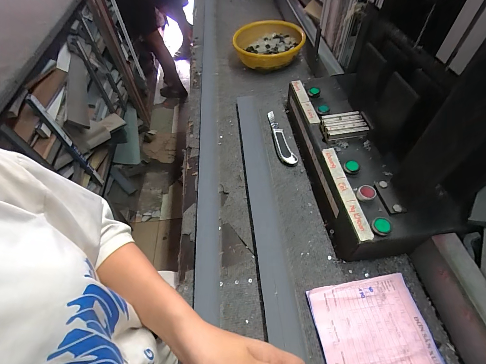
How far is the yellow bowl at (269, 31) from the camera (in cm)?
80.4
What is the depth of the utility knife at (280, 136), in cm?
60.9
